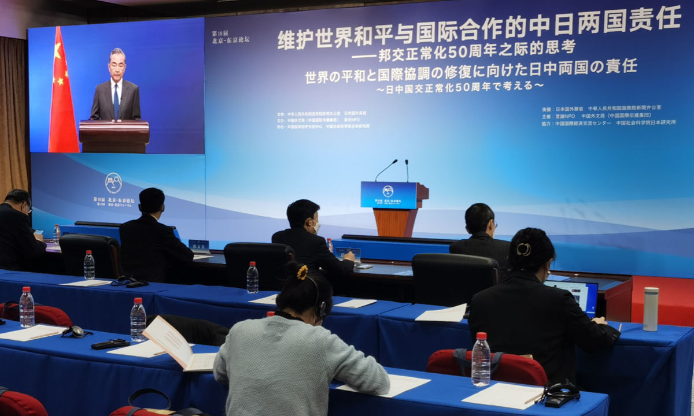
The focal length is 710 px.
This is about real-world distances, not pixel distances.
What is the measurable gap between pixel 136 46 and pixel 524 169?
4738mm

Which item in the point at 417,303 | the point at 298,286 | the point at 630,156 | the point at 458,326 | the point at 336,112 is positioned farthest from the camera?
the point at 336,112

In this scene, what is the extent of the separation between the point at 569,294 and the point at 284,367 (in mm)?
1091

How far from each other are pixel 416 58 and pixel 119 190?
4087 mm

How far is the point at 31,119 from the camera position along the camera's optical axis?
8.99 meters

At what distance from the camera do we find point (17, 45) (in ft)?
29.3

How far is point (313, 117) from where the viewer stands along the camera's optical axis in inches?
311

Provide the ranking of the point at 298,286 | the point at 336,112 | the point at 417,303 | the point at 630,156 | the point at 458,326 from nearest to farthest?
the point at 298,286 → the point at 458,326 → the point at 417,303 → the point at 630,156 → the point at 336,112

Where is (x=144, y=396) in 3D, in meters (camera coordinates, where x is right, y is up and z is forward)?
(-0.66, -0.62, 2.34)

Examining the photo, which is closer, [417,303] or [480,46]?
[417,303]

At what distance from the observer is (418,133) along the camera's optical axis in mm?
7434

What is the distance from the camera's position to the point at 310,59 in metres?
7.88

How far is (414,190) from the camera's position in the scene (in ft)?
22.8

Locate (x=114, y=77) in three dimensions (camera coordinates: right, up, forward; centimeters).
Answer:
(-280, 158, 860)

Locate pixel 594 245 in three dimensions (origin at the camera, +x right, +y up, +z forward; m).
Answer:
(2.35, -0.36, 6.77)

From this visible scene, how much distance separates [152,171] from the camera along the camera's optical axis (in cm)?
867

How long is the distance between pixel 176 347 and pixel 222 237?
6166 mm

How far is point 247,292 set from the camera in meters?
3.87

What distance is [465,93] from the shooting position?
23.7ft

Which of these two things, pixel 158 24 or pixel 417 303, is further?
pixel 158 24

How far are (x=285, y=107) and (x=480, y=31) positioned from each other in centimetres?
233

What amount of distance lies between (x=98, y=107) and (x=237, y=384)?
24.2 feet

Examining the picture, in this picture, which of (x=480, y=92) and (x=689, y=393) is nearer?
(x=689, y=393)
